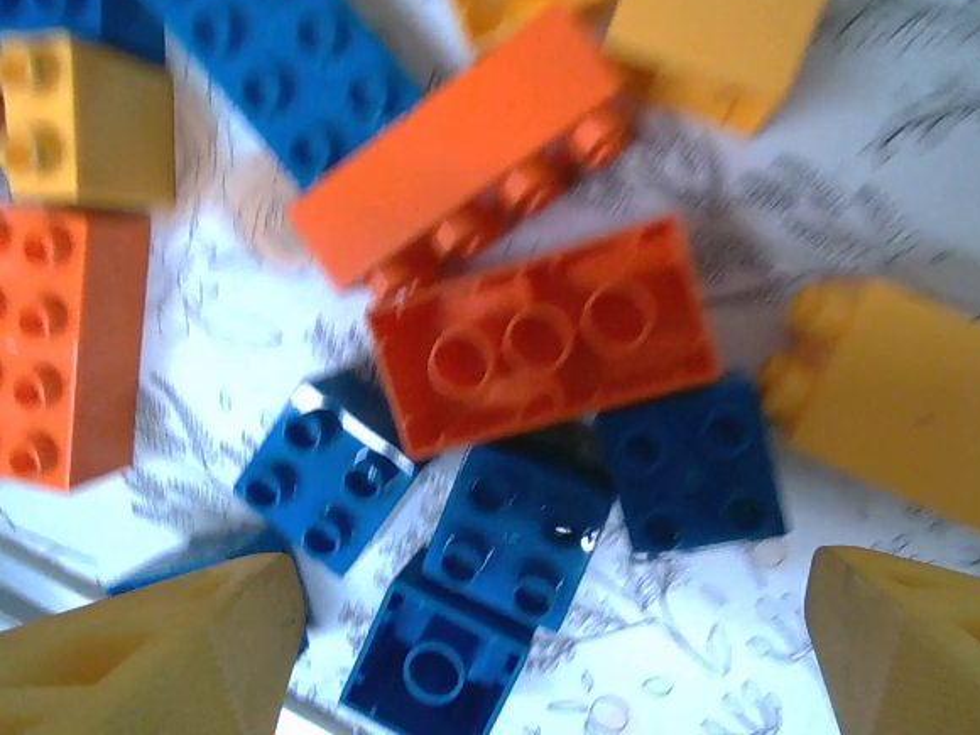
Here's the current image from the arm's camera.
- I want to touch the red-orange brick located at [541, 332]. How should I move, in my own frame, in inches?
= 0.1 to the left, 0.6 up, 1.9 forward
